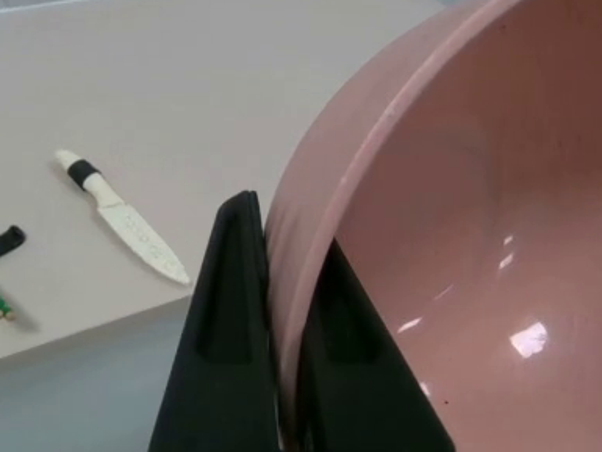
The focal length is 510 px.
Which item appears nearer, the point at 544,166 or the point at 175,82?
the point at 544,166

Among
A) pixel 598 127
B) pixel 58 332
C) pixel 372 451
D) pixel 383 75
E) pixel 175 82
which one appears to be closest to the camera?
pixel 372 451

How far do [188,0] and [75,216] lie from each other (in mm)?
520

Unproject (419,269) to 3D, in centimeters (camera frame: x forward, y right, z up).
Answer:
(16.0, 3.5, -1.3)

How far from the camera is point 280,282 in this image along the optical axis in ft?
0.283

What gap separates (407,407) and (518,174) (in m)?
0.109

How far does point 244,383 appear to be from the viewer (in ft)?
0.237

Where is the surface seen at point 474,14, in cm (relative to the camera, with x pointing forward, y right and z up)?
(8.3, 2.6, 3.2)

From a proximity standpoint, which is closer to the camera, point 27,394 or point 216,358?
point 216,358

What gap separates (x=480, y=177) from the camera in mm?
158

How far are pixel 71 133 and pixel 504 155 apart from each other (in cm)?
49.2

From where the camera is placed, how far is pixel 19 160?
489 mm

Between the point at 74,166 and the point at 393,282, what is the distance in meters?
0.399

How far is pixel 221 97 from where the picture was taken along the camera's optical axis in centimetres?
61.2

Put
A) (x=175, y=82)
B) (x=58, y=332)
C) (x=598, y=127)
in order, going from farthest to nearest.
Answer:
(x=175, y=82), (x=58, y=332), (x=598, y=127)

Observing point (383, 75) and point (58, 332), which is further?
point (58, 332)

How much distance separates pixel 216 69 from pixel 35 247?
0.361 m

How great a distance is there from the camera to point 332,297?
92 mm

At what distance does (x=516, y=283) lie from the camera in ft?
0.553

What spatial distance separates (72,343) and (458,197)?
30.5 centimetres

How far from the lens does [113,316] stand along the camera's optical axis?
36.5 cm

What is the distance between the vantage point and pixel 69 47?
68.2cm

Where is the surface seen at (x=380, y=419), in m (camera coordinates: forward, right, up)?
(0.069, 0.010, -0.026)
